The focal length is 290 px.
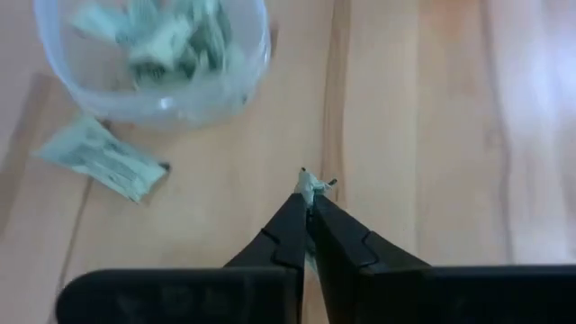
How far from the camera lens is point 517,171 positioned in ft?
0.555

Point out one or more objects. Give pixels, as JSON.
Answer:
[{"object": "packet", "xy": [312, 185]}]

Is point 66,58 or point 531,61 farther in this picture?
point 531,61

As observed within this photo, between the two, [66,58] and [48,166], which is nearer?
[66,58]

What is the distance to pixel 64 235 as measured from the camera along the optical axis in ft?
0.470

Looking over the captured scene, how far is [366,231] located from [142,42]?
0.349ft

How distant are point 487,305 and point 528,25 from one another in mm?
236

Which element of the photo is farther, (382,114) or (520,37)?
(520,37)

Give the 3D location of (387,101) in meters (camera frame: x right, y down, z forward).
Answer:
(0.061, -0.036, 0.174)

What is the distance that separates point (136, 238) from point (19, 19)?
0.146 metres

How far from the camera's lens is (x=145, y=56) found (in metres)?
0.110

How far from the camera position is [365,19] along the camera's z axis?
0.186m

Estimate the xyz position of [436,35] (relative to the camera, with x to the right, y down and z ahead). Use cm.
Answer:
(9.7, -8.1, 18.7)

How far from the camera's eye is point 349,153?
164 millimetres

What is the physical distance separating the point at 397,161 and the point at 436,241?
0.155 ft

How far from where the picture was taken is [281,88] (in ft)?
0.559

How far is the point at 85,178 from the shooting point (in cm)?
15.1

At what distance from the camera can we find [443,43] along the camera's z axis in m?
0.186
